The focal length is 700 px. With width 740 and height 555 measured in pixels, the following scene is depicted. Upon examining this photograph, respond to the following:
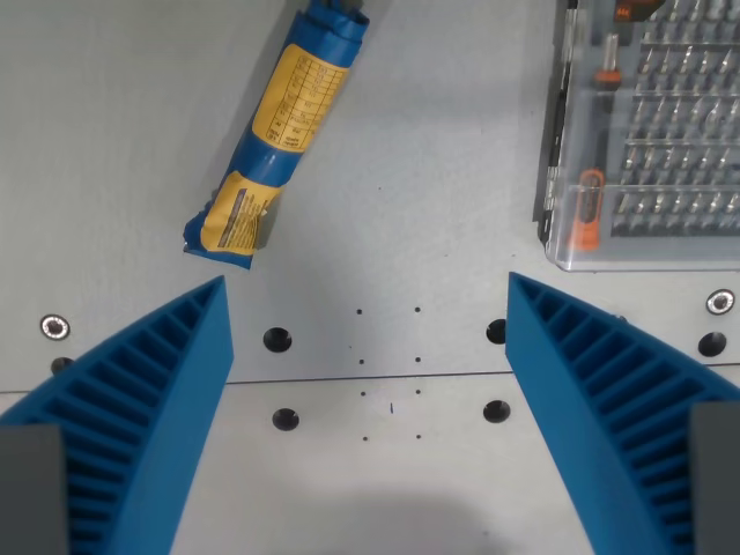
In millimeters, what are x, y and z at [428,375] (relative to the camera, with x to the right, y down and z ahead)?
(36, 60, 461)

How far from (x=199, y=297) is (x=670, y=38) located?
30.9cm

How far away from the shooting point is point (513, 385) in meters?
0.464

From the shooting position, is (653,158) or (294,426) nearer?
(653,158)

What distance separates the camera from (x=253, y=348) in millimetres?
448

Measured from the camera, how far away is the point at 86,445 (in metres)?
0.104

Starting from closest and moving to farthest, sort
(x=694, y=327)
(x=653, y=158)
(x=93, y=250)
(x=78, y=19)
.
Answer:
1. (x=78, y=19)
2. (x=653, y=158)
3. (x=93, y=250)
4. (x=694, y=327)

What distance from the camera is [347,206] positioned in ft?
1.334

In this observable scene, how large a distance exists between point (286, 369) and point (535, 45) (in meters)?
0.245

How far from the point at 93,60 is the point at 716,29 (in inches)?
12.55

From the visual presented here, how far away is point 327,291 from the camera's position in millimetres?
431

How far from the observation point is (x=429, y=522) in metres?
0.515

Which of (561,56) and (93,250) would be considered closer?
(561,56)

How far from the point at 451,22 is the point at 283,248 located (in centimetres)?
15.7

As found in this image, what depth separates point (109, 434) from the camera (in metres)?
0.110

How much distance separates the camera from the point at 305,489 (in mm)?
499

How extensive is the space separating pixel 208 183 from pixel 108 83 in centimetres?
7.2

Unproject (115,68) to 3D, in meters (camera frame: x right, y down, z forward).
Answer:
(-0.135, -0.113, 0.369)

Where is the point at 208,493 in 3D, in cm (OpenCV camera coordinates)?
(-11.7, 14.8, 49.9)

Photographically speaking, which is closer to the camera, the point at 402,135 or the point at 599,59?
the point at 599,59

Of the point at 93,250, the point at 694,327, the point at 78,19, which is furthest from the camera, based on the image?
the point at 694,327

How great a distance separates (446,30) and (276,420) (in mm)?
269

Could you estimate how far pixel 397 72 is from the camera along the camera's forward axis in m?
0.373
